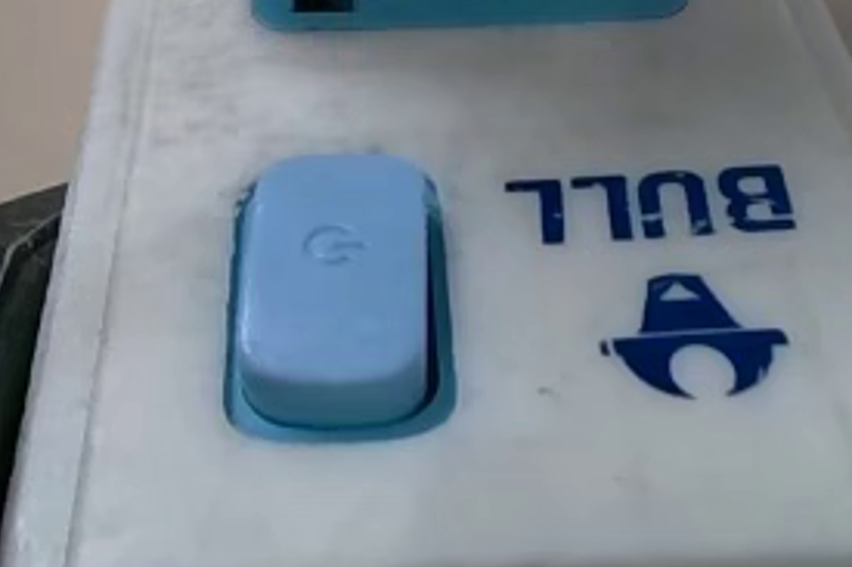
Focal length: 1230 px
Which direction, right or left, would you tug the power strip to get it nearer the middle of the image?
Left.
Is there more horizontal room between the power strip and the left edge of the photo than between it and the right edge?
Yes.
